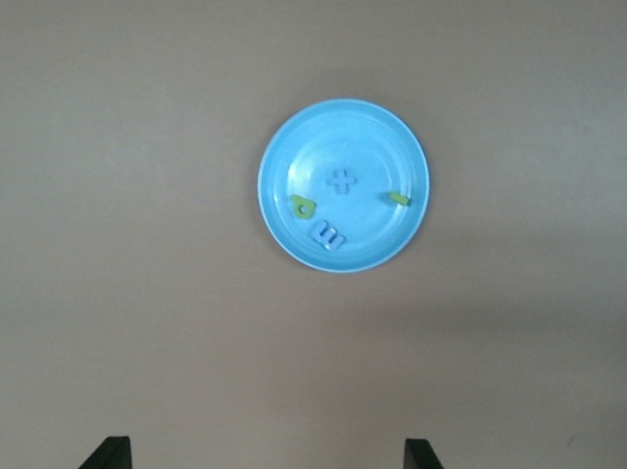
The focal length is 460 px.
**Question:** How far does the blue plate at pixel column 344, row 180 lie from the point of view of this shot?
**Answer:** roughly 55.8 cm

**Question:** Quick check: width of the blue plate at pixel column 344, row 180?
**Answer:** roughly 20.1 cm

